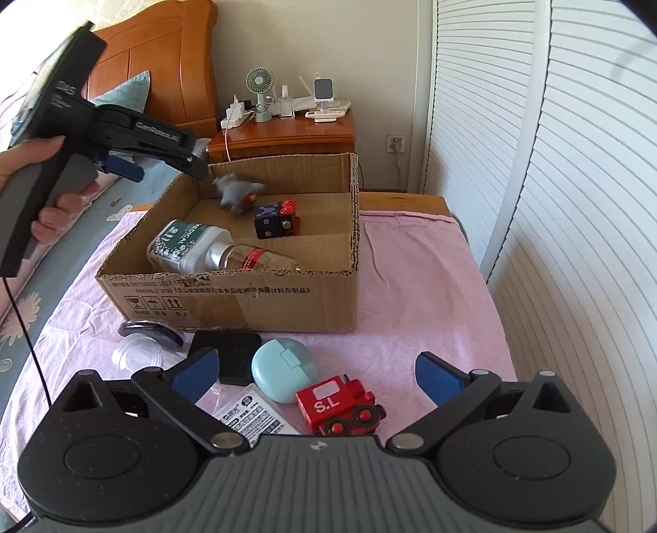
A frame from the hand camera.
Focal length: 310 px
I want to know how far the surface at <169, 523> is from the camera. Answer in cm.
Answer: 3.2
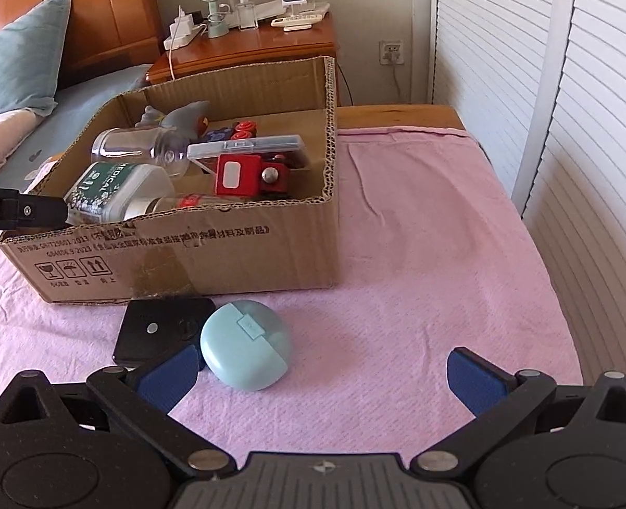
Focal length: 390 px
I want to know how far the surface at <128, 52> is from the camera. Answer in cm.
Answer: 93.0
